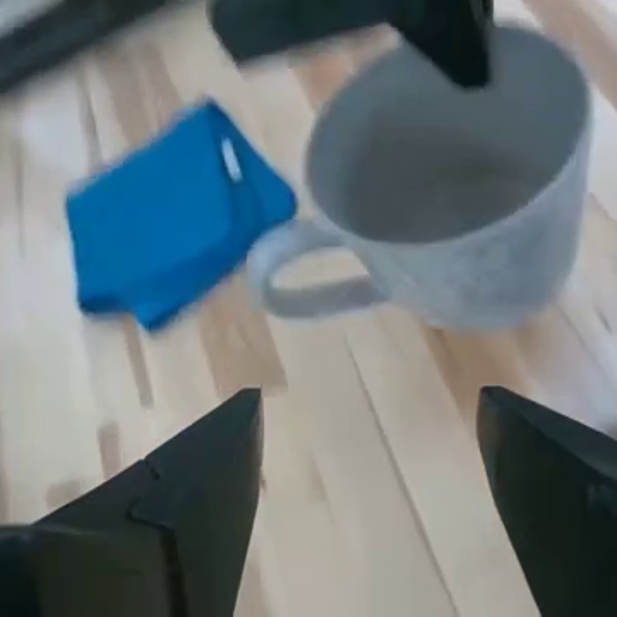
Question: Reading the photo left to right like a line of English text, do you come to the blue cloth at pixel (168, 221) before or after the photo's centre?
Answer: Before

Question: Drawing a vertical line through the handle at pixel (299, 239), how many of the pale grey-white mug at pixel (446, 165) and the handle at pixel (299, 239) lie strictly to its right in the picture: none or one?
Answer: One

Question: If a tape measure were stretched from the pale grey-white mug at pixel (446, 165) to the handle at pixel (299, 239), which way would it unroll in the image, right or left?
Answer: Left

